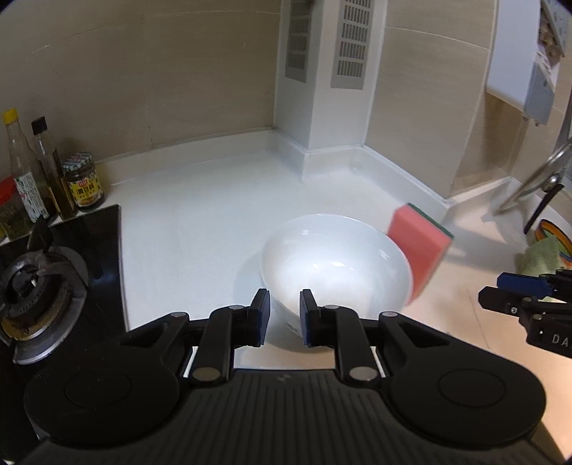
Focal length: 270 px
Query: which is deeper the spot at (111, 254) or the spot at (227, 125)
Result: The spot at (227, 125)
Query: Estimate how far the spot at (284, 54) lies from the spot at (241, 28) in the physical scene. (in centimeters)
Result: 10.7 cm
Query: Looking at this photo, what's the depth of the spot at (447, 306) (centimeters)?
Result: 31.0 cm
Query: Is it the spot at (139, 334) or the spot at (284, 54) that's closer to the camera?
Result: The spot at (139, 334)
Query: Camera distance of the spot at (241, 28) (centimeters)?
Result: 40.6 cm
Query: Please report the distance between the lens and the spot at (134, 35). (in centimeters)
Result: 31.8 cm
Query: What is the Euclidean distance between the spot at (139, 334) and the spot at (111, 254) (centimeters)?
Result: 32.7 cm
